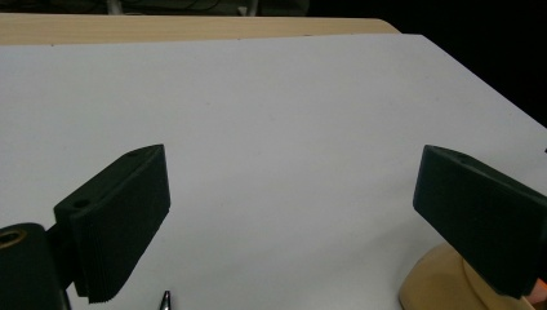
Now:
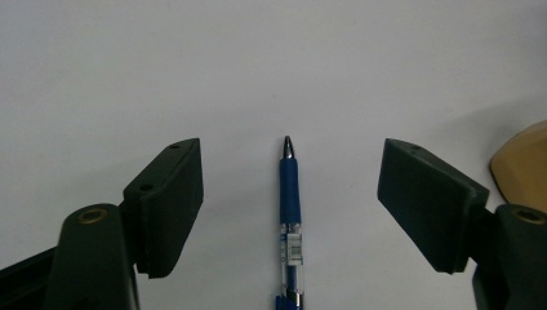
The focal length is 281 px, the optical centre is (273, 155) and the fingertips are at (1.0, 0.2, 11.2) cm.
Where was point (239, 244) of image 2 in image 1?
out of view
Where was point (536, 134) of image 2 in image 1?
[430, 265]
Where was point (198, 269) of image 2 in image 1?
out of view
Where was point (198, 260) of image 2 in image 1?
out of view
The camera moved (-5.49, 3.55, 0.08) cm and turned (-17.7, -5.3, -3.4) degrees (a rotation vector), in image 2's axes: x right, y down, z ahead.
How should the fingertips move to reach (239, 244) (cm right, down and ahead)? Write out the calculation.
Match in image 1: out of view, so can't triangulate
Depth ≈ 15.6 cm
Right of the camera = (x - centre x) * depth / focal length = (239 - 273) * 15.6 / 281 = -1.9 cm
Down from the camera = (y - centre y) * depth / focal length = (244 - 155) * 15.6 / 281 = 4.9 cm
Offset = (right, down, depth) - fingertips = (-1.9, 4.9, 15.6) - (1.0, 0.2, 11.2) = (-2.9, 4.7, 4.4) cm
Between the fingers? no
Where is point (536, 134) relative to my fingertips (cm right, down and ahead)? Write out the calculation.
Match in image 1: (430, 265)
Lens distortion: small
Without the rotation = (430, 265) rotated by (17.7, 5.3, 3.4) degrees = (448, 186)
Shift in x = 448 - 536 = -88 px
Pixels from centre = 448 - 273 = 175 px
Depth = (focal length * move right - pixels from centre * move ahead) / shift = (281 * (-5.49) - 175 * 0.08) / (-88) = (-1542.69 - 14) / (-88) = -1556.69 / (-88) = 17.7 cm
Right of the camera = (x - centre x) * depth / focal length = (536 - 273) * 17.7 / 281 = 16.6 cm
Down from the camera = (y - centre y) * depth / focal length = (134 - 155) * 17.7 / 281 = -1.3 cm
Offset = (right, down, depth) - fingertips = (16.6, -1.3, 17.7) - (1.0, 0.2, 11.2) = (15.6, -1.5, 6.5) cm
Between the fingers? no
